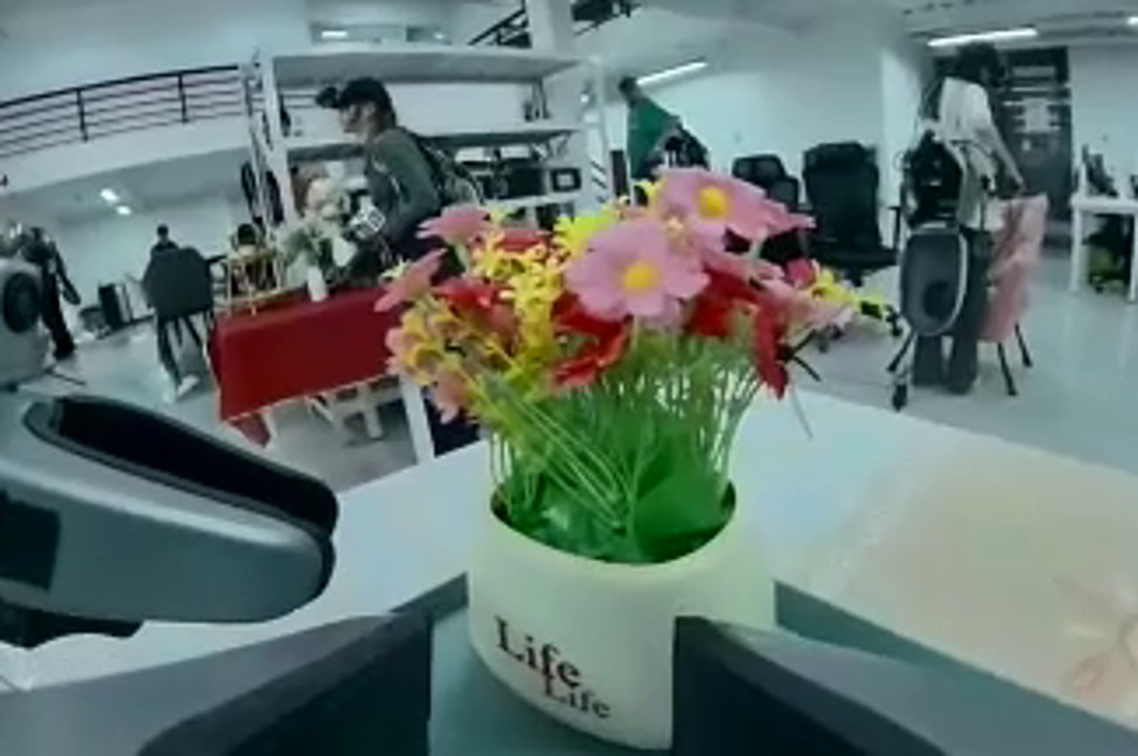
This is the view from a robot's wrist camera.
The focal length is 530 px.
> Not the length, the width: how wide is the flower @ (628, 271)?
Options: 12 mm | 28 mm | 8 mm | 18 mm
28 mm
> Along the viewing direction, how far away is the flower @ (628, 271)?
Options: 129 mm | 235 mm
129 mm
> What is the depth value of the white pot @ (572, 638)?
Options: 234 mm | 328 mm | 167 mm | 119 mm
167 mm
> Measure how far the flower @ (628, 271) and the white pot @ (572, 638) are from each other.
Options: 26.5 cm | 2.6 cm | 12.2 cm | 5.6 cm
12.2 cm
